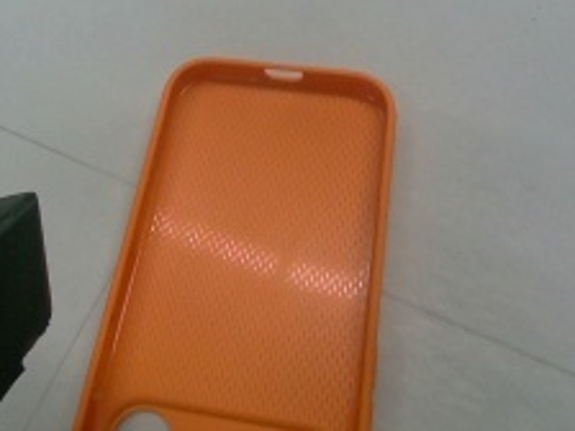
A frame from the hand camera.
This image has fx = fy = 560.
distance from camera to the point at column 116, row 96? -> In this image, the depth of the point at column 116, row 96 is roughly 0.190 meters.
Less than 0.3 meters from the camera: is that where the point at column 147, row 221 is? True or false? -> True.
